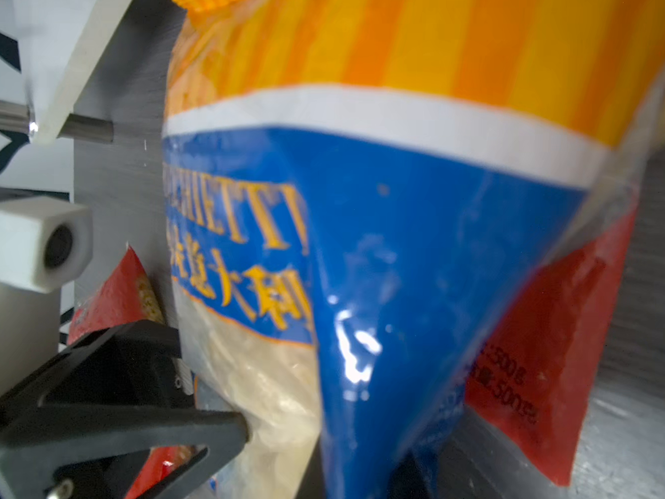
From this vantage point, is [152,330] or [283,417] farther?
[152,330]

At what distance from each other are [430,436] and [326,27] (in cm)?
8.6

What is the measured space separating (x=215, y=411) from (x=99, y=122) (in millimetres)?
390

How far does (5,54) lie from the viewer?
20.33 inches

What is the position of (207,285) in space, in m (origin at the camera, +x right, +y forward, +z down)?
(-0.041, 0.119, 0.011)

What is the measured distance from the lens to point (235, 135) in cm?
7.8

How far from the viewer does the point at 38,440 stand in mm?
128

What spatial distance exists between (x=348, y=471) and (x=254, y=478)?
99 mm

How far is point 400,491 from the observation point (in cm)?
6.0

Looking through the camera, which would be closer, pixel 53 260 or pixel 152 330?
pixel 53 260

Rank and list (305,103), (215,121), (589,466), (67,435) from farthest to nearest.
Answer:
(67,435), (589,466), (215,121), (305,103)

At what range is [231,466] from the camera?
15.1cm

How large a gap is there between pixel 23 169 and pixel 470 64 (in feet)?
2.242

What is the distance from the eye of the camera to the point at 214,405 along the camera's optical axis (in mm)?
153

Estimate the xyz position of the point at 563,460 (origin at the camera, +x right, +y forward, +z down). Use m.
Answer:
(0.067, 0.090, 0.057)

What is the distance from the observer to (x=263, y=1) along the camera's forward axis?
0.073 metres

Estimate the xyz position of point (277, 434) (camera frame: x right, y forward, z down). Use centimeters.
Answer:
(-1.9, 12.4, 6.1)

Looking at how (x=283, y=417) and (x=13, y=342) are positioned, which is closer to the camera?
(x=283, y=417)

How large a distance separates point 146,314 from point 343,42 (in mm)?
322

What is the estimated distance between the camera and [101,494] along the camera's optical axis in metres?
0.145

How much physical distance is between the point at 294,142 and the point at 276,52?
0.015 meters

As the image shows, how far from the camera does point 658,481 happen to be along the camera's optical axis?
0.309 ft

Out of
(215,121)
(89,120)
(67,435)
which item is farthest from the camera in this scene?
(89,120)
